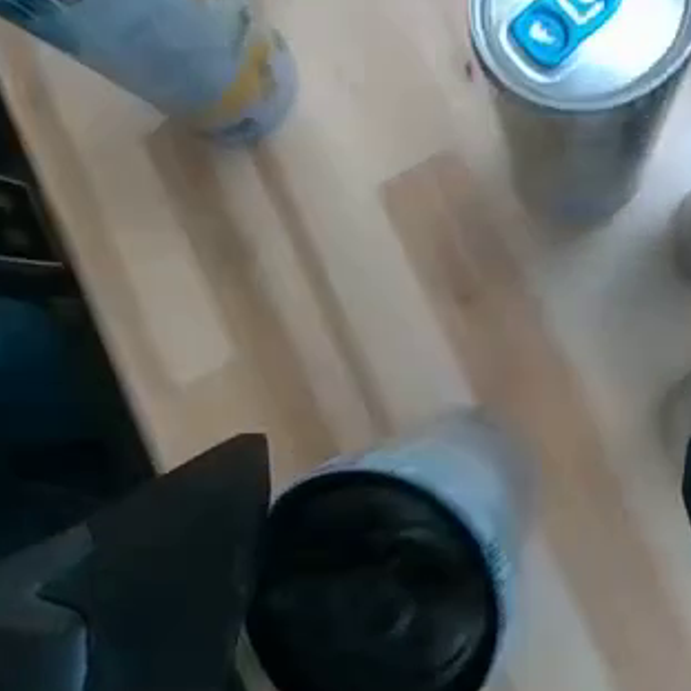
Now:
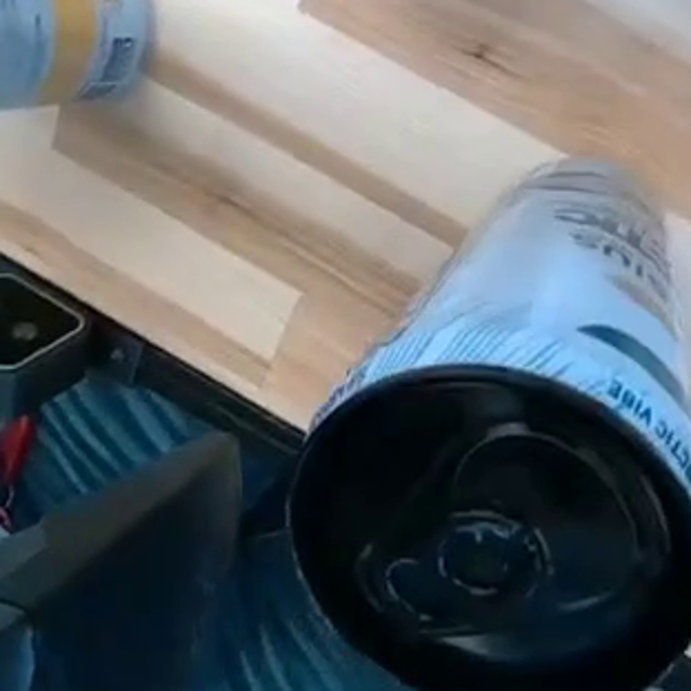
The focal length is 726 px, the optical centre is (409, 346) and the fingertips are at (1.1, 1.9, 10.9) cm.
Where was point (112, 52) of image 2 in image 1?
[240, 122]
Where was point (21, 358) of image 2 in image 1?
[1, 254]
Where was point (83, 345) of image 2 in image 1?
[45, 276]
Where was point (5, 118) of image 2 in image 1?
[124, 98]
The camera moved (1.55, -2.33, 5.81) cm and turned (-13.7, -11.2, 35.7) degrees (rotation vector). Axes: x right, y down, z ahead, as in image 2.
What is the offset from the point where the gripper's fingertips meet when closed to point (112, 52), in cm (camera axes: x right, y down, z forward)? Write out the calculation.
Match in image 1: (240, 122)
Lens distortion: small
Without the rotation = (240, 122) rotated by (13.7, 11.2, -35.7) degrees = (213, 50)
Shift in x = 213 - 112 = 101 px
Pixels from centre = 213 - 409 = -196 px
Depth = (focal length × move right - pixels from centre × move ahead) / shift = (726 × 1.55 - (-196) × 5.81) / 101 = (1125.3 - (-1138.76)) / 101 = 2264.06 / 101 = 22.4 cm
Right of the camera = (x - centre x) × depth / focal length = (112 - 409) × 22.4 / 726 = -9.2 cm
Down from the camera = (y - centre y) × depth / focal length = (52 - 346) × 22.4 / 726 = -9.1 cm
Offset = (right, down, depth) - fingertips = (-9.2, -9.1, 22.4) - (1.1, 1.9, 10.9) = (-10.3, -11.0, 11.5) cm
Between the fingers? no
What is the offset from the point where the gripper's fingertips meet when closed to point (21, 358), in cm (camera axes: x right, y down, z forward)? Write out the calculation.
Match in image 1: (1, 254)
Lens distortion: small
Without the rotation = (1, 254) rotated by (13.7, 11.2, -35.7) degrees = (129, 300)
Shift in x = 129 - 21 = 108 px
Pixels from centre = 129 - 409 = -280 px
Depth = (focal length × move right - pixels from centre × move ahead) / shift = (726 × 1.55 - (-280) × 5.81) / 108 = (1125.3 - (-1626.8)) / 108 = 2752.1 / 108 = 25.5 cm
Right of the camera = (x - centre x) × depth / focal length = (21 - 409) × 25.5 / 726 = -13.6 cm
Down from the camera = (y - centre y) × depth / focal length = (358 - 346) × 25.5 / 726 = 0.4 cm
Offset = (right, down, depth) - fingertips = (-13.6, 0.4, 25.5) - (1.1, 1.9, 10.9) = (-14.7, -1.5, 14.6) cm
Between the fingers? no
